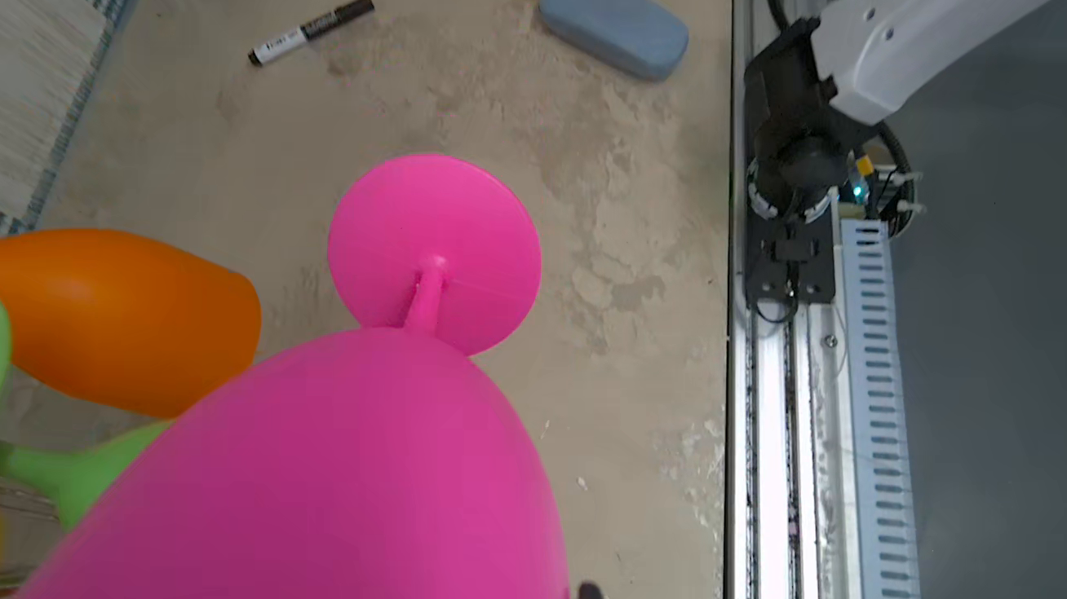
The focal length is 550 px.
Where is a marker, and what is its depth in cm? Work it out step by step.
Location: (313, 28)
Opposite edges: (250, 60), (371, 0)
Size in the image = √((371 − 250)² + (60 − 0)²) = 135 px
True size ≈ 14.5 cm
Depth = focal length × true size ÷ size in the image = 550 × 14.5 ÷ 135 = 59.1 cm
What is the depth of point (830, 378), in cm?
43.9
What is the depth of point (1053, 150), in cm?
47.6
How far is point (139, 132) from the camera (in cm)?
59.6
